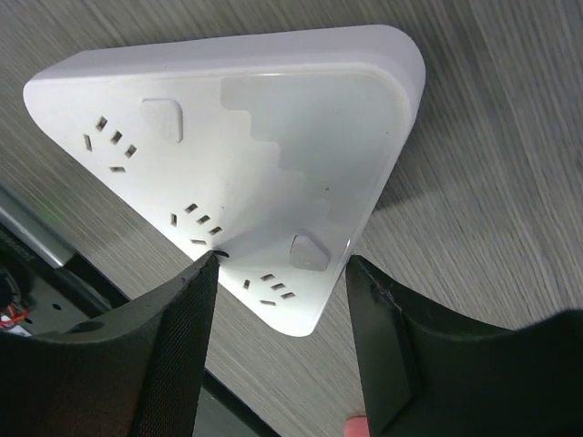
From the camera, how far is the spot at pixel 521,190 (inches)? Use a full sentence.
In camera coordinates, the spot at pixel 521,190 has a depth of 5.5 in.
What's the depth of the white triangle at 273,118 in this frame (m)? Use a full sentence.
From the lens, the white triangle at 273,118 is about 0.100 m away.
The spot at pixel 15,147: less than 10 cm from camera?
No.
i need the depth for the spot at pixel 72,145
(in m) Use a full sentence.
Measured from the camera, the spot at pixel 72,145 is 0.132 m away.
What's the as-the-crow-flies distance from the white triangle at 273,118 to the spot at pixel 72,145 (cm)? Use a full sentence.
The segment joining the white triangle at 273,118 and the spot at pixel 72,145 has a length of 8.3 cm.
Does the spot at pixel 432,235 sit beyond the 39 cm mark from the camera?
No.
